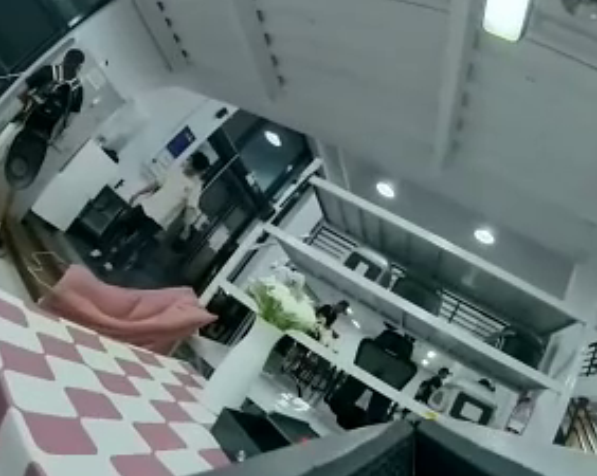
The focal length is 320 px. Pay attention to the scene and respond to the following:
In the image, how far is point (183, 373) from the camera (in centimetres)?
84.2

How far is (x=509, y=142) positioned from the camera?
2016mm

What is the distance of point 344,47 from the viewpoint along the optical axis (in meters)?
2.48

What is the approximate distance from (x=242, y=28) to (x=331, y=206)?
6.250 ft

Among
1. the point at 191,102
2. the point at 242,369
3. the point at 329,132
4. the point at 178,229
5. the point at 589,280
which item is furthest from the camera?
the point at 178,229

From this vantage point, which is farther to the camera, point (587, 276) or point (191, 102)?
point (191, 102)

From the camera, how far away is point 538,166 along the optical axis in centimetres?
194.9

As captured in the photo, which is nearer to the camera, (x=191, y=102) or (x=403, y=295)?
(x=403, y=295)

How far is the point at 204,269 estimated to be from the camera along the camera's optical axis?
6.92 metres

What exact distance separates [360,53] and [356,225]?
4.589ft

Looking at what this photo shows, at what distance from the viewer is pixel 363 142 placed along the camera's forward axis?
9.892 feet

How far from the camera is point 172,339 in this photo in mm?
1548

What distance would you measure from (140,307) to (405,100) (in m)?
2.43

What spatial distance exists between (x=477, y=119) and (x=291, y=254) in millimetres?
1723

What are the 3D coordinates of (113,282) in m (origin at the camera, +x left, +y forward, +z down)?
(2.987, 5.126, 0.650)

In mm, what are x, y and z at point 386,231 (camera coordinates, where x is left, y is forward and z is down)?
(-576, 2085, -48)

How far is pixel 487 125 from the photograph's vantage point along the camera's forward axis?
205.5cm

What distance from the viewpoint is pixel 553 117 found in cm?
158.7

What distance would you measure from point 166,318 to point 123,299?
54.5cm

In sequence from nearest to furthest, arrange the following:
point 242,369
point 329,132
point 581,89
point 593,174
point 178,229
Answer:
point 242,369 → point 581,89 → point 593,174 → point 329,132 → point 178,229

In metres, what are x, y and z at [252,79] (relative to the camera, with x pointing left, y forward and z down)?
(0.610, 3.801, -1.879)

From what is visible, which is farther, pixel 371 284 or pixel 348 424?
pixel 348 424

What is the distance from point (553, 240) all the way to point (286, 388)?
242.5 cm
